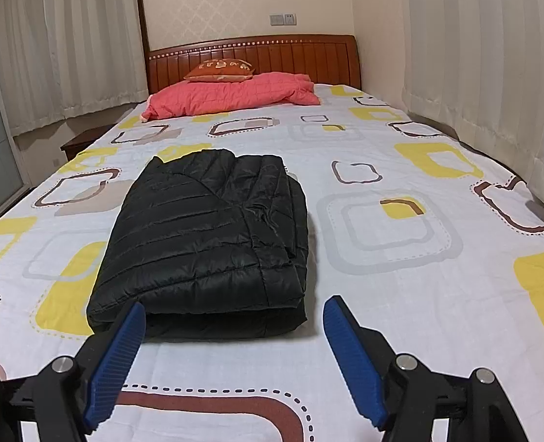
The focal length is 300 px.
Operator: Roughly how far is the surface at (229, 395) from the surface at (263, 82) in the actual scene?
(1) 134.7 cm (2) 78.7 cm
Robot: 1
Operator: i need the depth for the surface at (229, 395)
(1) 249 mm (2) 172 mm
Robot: 1
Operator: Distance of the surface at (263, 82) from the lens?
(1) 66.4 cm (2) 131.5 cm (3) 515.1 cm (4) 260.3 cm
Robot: 2
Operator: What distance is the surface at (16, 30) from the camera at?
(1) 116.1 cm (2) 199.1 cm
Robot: 1
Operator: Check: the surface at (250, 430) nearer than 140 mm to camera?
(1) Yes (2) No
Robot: 2
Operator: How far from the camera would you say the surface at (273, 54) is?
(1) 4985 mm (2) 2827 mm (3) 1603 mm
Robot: 3
